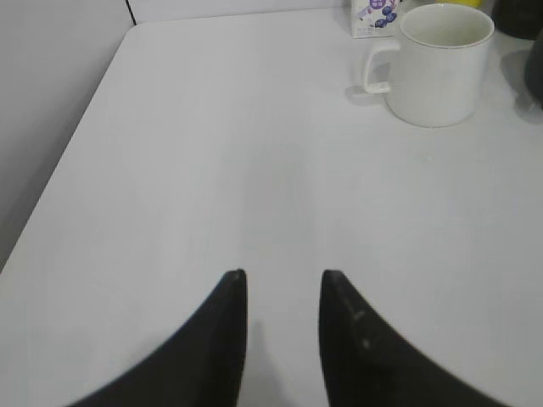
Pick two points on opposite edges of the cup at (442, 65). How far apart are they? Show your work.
Physical size ≈ 10.4 cm
Edges: (373, 47), (483, 76)
Size in the image = √((483 − 373)² + (76 − 47)²) = 114 px
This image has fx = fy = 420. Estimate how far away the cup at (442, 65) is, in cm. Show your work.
Depth = focal length × physical size / size in the image = 420 × 10.4 / 114 = 38.3 cm
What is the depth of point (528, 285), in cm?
29.6
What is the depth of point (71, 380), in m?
0.28
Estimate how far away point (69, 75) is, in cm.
49.4
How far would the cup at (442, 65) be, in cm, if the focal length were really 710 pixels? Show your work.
Depth = focal length × physical size / size in the image = 710 × 10.4 / 114 = 64.8 cm
